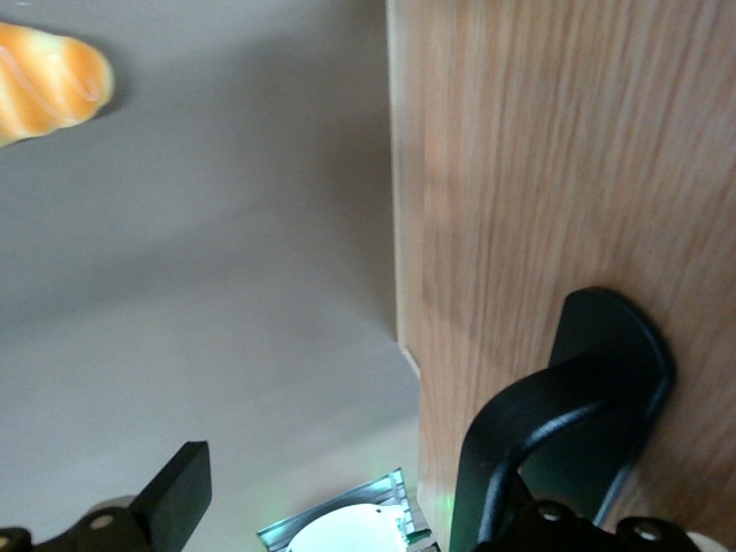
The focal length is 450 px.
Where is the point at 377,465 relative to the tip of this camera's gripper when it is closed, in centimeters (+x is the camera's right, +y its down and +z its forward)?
(2.0, 18.0, 40.3)

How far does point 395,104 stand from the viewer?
31.9cm

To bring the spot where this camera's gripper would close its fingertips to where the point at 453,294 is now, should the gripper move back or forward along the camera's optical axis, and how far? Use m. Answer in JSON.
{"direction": "forward", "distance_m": 0.031}

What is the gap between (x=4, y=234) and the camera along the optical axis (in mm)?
278

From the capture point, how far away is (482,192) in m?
0.161

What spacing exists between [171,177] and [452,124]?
207 mm

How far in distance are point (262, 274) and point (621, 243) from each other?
0.950 ft

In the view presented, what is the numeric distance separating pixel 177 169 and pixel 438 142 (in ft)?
0.634

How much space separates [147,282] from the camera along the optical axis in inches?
12.92

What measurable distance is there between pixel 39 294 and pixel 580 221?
34.0 centimetres

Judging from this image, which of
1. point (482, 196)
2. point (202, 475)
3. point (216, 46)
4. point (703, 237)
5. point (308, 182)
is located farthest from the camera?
point (308, 182)

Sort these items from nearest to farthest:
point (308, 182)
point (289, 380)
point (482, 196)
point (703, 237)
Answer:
point (703, 237), point (482, 196), point (308, 182), point (289, 380)

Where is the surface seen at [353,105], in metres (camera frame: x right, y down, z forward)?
(-0.013, -0.125, 0.314)

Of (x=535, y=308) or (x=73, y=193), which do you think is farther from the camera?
(x=73, y=193)

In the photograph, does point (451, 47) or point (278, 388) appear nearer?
point (451, 47)

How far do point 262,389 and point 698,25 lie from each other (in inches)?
16.06

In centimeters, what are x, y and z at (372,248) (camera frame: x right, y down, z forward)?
(0.0, -2.9, 38.5)

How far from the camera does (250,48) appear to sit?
27.3 centimetres

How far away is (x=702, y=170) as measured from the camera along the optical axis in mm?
92

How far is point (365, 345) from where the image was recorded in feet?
1.457

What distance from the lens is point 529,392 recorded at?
12.0cm

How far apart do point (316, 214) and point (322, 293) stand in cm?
7.6

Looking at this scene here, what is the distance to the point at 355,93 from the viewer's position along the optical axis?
1.017 ft

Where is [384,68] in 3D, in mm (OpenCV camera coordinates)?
(9, -149, 308)

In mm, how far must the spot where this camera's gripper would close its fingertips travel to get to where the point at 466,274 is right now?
78

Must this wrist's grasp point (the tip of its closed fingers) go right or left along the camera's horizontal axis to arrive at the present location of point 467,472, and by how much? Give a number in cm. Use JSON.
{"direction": "right", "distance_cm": 3.9}

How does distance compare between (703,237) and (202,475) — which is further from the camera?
(202,475)
